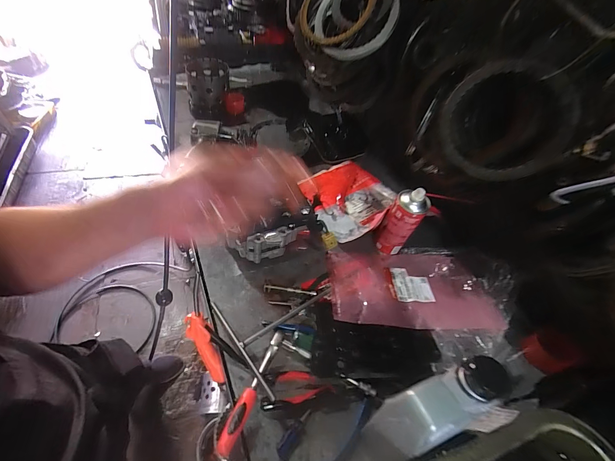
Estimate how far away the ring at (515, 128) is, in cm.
47.9
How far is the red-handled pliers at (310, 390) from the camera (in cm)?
50.2
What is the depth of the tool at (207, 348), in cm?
52.7
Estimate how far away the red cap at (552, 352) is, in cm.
57.0
